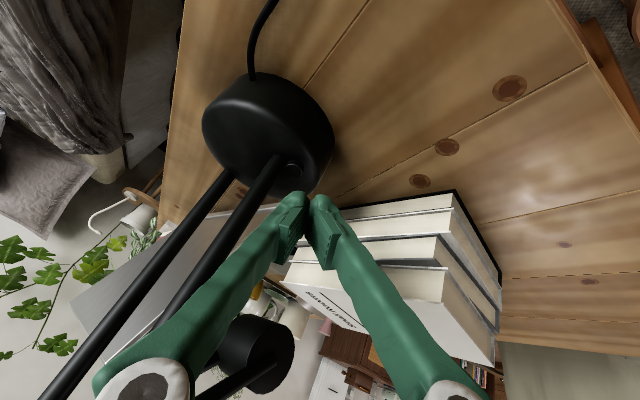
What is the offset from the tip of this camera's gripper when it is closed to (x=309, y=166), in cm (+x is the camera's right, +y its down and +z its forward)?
(0.1, -3.5, 2.8)

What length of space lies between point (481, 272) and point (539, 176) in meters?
0.103

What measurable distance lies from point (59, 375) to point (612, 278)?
416 mm

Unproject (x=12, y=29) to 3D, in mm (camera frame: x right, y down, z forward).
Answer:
(-712, -395, 608)

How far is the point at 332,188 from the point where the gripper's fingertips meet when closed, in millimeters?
115

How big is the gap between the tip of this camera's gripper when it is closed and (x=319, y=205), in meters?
0.021

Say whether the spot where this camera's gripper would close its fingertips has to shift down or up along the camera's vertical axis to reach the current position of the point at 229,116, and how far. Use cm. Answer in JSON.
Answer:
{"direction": "up", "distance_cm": 7.0}

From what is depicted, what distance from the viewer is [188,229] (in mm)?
205

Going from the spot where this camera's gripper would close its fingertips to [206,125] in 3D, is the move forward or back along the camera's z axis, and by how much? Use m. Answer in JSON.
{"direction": "forward", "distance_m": 0.035}

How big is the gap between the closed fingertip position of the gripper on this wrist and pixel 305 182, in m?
0.049

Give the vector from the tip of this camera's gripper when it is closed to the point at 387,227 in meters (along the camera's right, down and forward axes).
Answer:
(0.071, 0.016, 0.068)

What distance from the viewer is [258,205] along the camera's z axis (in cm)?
17.6

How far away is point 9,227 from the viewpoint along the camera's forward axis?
1376mm

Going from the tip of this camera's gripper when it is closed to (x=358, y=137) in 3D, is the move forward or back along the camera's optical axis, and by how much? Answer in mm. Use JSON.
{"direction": "forward", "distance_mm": 42}

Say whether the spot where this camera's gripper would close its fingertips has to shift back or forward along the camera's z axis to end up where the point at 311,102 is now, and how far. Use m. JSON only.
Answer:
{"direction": "forward", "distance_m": 0.027}

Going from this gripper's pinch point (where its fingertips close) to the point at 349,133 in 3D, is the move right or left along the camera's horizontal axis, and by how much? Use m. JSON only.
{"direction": "right", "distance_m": 0.033}

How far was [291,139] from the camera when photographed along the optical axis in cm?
18.8

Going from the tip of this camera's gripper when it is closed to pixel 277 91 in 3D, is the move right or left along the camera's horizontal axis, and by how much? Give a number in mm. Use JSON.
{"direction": "left", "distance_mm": 22}

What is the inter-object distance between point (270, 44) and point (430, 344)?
197 millimetres

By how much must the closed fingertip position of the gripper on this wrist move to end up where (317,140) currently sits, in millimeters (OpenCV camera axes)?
(7, -55, 27)
